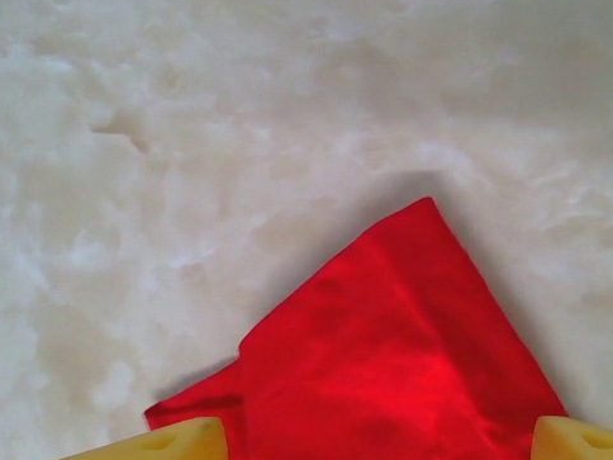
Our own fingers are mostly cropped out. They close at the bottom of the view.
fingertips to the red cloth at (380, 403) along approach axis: 58 mm.
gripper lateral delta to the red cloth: Right: 1 mm.
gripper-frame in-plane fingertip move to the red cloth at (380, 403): Right: 1 mm, then down: 44 mm.
